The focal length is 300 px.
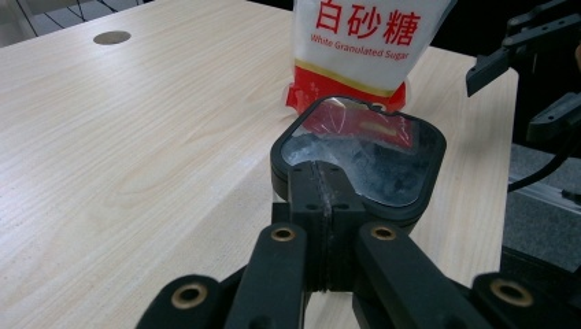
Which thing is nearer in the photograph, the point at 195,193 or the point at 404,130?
the point at 404,130

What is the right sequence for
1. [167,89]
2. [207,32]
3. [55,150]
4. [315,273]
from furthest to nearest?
[207,32] → [167,89] → [55,150] → [315,273]

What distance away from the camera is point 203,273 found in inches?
7.29

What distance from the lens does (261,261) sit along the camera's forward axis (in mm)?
62

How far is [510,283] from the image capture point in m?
0.057

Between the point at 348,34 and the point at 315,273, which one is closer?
the point at 315,273

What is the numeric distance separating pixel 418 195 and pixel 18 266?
0.767 feet

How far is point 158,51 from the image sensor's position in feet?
1.310

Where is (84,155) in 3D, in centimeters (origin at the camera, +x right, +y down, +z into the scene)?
(-17.5, -0.7, 25.1)

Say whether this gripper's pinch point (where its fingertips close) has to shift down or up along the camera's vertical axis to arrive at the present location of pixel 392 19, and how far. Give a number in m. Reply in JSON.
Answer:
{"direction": "up", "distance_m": 0.104}

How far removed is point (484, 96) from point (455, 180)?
15.2 cm

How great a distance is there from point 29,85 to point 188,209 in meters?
0.266

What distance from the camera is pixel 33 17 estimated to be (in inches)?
49.01

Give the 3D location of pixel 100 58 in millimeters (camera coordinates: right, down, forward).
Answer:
(-241, -135, 377)

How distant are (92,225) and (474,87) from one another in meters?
0.328

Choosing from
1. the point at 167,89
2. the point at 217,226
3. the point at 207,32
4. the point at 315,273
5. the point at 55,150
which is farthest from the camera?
the point at 207,32

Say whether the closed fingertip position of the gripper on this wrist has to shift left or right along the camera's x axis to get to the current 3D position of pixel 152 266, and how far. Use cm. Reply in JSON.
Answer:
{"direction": "left", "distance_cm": 9.7}

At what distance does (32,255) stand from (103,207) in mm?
48

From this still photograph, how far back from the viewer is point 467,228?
216 millimetres

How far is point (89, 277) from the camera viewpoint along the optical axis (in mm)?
180

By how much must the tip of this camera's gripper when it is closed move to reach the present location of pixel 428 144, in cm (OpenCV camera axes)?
(5.3, -1.5, 2.3)

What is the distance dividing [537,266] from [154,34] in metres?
0.588

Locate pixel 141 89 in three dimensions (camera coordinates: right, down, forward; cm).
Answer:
(-16.4, -8.2, 32.8)

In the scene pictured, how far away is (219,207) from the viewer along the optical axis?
22.0cm

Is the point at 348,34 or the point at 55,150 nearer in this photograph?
the point at 348,34

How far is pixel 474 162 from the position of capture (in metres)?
0.262

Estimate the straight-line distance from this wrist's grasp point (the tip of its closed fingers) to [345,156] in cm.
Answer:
2.6
